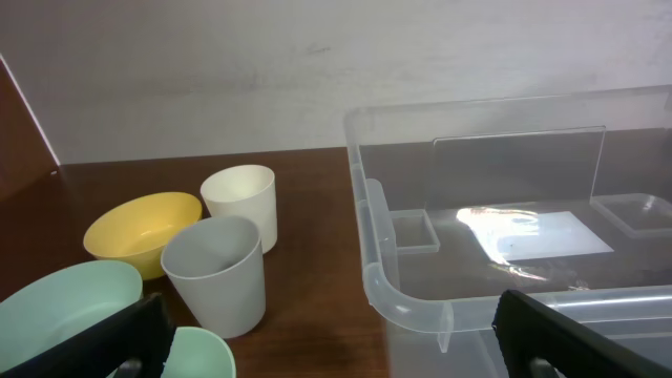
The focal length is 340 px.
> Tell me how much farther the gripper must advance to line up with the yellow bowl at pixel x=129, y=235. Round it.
approximately 10 in
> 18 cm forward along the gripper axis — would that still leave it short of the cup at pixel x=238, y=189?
yes
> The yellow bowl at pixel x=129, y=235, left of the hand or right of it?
left
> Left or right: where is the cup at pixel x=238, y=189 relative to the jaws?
left
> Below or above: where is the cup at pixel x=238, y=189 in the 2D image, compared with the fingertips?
above
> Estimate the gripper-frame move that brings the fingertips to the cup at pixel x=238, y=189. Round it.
left: 4 in, then down: 4 in, then forward: 11 in
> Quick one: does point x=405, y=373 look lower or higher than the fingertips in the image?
lower
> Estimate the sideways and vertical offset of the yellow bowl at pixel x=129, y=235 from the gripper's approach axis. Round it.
left: 10 in, then down: 6 in
